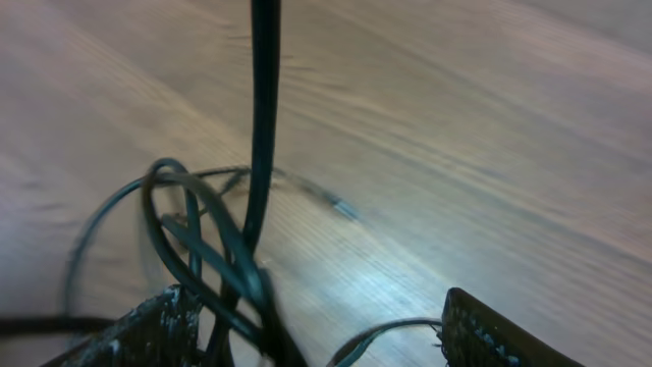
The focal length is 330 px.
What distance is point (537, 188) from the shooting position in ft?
1.052

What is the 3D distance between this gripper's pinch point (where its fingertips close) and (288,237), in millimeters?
217

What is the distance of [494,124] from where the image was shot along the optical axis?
1.153 feet

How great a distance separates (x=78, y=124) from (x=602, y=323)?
21.44 inches

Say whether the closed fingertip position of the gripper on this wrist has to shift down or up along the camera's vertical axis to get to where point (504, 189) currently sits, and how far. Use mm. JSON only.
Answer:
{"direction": "up", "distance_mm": 28}

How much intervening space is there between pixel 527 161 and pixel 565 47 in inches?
6.85

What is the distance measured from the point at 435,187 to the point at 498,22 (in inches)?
9.77

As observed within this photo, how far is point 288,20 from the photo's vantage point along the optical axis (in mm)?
424

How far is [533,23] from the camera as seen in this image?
1.342ft

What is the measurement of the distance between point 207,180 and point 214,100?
10.1 centimetres

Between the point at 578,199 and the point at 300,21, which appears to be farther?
the point at 300,21

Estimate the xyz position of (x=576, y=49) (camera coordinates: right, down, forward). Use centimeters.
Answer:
(30.1, -15.8, 39.0)

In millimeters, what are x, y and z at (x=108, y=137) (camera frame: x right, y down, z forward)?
(-235, -49, 359)

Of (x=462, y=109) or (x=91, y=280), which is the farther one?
(x=462, y=109)

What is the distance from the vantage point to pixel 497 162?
1.094 feet

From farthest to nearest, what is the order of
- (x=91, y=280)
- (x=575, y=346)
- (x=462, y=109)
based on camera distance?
1. (x=462, y=109)
2. (x=91, y=280)
3. (x=575, y=346)

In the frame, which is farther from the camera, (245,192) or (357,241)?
(245,192)

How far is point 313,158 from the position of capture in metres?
0.341

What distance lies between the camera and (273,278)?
0.964 feet

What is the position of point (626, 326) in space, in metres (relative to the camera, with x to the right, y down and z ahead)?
(0.248, 0.119, 0.269)

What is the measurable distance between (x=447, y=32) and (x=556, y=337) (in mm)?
345

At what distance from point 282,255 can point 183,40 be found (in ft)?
1.000

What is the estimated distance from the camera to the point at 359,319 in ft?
0.912

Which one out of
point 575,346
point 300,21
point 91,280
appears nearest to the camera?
point 575,346

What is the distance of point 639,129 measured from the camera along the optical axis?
34.4 centimetres

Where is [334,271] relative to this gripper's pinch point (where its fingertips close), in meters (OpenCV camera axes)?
(0.010, 0.045, 0.200)

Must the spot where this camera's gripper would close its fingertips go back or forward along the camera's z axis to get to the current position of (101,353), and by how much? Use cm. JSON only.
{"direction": "back", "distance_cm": 3.7}
